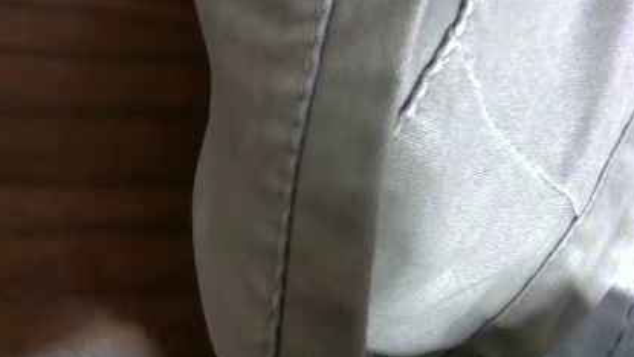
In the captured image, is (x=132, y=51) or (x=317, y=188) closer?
(x=317, y=188)

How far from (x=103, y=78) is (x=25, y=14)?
0.019m

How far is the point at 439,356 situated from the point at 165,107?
126mm

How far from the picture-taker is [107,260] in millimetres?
106

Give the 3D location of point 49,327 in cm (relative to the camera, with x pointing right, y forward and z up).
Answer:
(-5.5, 9.9, -3.1)

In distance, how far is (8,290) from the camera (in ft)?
0.310

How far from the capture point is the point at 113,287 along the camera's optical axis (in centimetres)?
10.7

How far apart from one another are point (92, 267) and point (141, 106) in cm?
3.7

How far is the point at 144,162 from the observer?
11.0 cm

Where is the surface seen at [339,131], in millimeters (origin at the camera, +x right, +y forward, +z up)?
(4, 80, 7)

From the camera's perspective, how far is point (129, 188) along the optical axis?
0.108 metres

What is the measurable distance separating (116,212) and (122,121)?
0.020 m

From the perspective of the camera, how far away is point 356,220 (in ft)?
0.257

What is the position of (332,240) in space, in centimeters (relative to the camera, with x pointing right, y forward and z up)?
(0.2, 7.8, -1.0)

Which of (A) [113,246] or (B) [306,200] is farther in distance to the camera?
(A) [113,246]

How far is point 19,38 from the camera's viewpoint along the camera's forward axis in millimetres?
94

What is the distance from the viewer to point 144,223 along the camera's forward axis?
0.363 ft

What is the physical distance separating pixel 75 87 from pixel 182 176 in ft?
0.099

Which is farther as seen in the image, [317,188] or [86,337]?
[86,337]

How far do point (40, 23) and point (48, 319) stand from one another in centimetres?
6.0

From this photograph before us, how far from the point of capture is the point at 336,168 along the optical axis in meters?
0.079
